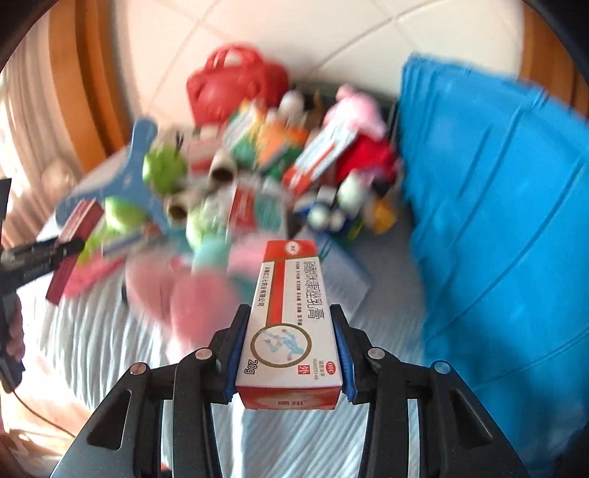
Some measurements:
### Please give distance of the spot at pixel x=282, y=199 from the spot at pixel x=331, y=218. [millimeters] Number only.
87

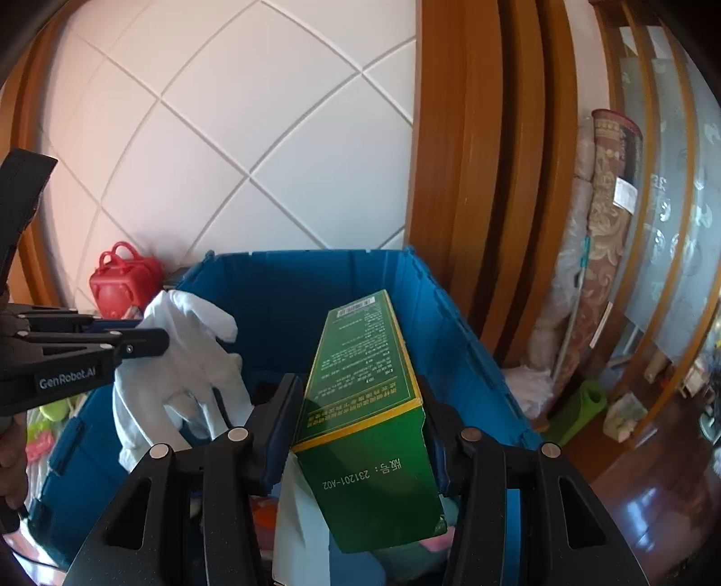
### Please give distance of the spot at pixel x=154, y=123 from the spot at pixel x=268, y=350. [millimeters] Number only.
753

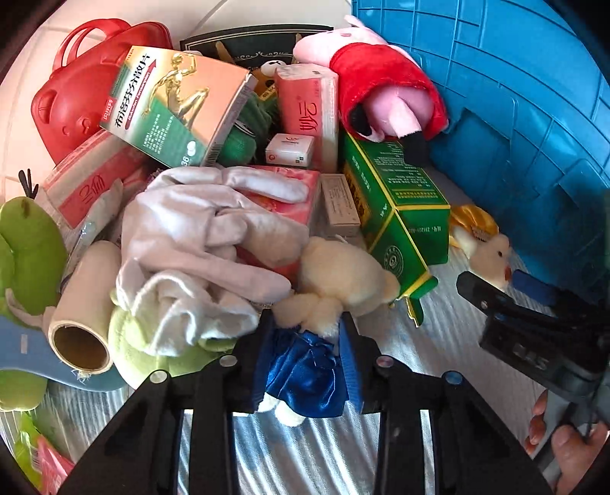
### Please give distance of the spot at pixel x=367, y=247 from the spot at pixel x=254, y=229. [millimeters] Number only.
101

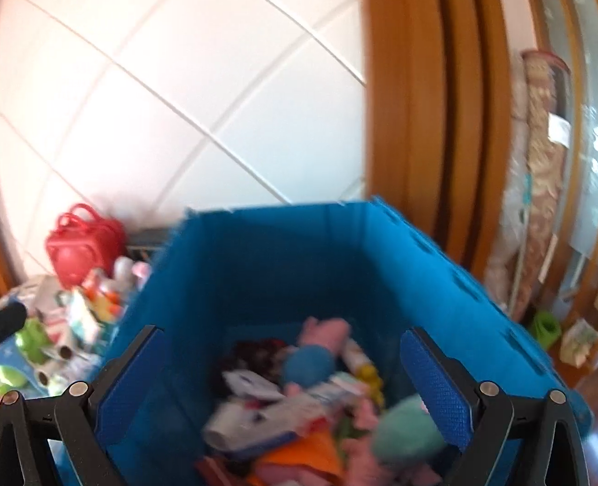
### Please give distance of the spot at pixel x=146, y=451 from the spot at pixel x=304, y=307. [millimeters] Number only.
490

